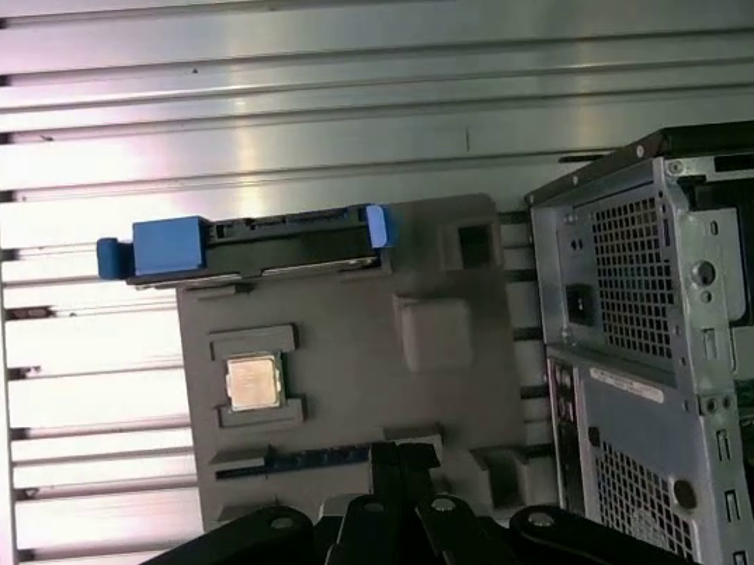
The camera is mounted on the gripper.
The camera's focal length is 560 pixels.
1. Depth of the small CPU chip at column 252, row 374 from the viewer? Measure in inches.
about 13.9 in
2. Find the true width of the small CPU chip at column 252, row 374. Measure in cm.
about 3.5 cm
